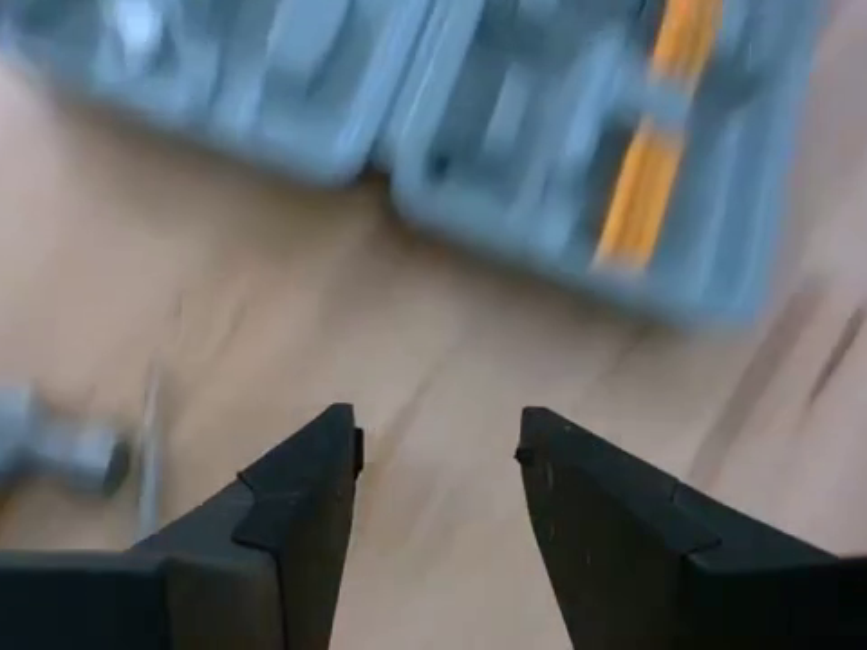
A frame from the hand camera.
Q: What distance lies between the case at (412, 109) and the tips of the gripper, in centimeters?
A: 12.0
